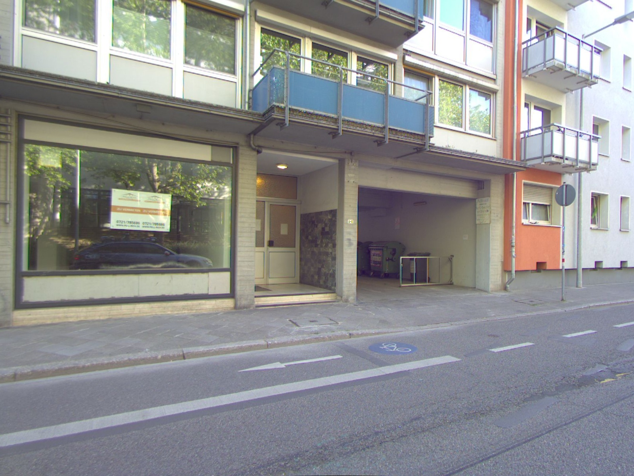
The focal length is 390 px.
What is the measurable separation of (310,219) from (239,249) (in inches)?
119

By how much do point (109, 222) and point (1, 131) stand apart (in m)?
2.02

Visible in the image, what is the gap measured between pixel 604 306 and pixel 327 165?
7.94 metres

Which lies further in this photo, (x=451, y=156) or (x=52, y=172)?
(x=52, y=172)

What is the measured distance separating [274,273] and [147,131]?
5.16 meters

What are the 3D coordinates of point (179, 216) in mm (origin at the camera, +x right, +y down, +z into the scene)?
(-5362, -804, 15708)

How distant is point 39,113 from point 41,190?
5.25 meters

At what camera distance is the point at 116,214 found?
742 centimetres

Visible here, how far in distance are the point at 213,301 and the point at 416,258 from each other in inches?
328

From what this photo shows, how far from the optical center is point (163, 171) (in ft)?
31.1

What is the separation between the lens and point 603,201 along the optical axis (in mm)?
14584

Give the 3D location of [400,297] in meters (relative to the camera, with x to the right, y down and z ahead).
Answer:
(2.14, 1.47, 9.89)

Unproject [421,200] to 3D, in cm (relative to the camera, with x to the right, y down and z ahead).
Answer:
(398, -137, 1470)

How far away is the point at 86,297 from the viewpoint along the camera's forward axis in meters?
7.17

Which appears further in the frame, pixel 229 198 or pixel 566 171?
pixel 566 171

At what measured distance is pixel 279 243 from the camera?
11.4 meters

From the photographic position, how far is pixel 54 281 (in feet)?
23.0

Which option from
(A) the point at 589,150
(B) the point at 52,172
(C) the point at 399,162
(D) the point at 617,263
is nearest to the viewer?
(C) the point at 399,162

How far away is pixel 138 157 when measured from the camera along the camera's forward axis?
7.95 metres

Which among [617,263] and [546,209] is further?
[617,263]

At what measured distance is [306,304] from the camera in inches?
341

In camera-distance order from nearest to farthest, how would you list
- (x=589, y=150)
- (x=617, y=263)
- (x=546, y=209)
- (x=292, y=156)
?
(x=292, y=156), (x=589, y=150), (x=546, y=209), (x=617, y=263)

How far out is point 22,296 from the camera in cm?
680
